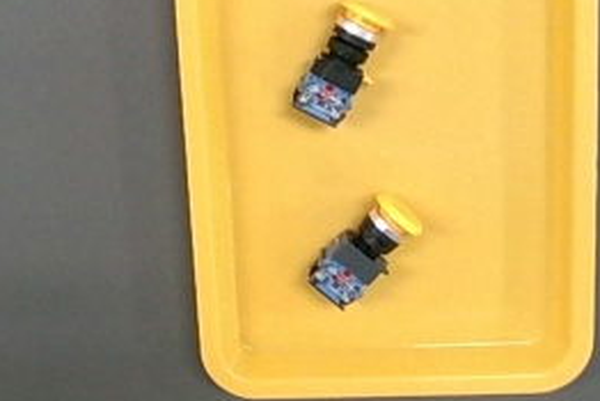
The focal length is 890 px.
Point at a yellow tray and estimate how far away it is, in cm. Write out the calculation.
Location: (472, 122)
Edge pixels: (186, 153), (595, 136)
Size in pixels = √((595 - 186)² + (153 - 136)²) = 409 px
Real size ≈ 26.3 cm
Depth = focal length · real size / size in pixels = 890 · 26.3 / 409 = 57.2 cm
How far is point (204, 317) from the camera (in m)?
0.606
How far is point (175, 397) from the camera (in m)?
0.652
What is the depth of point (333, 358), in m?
0.623
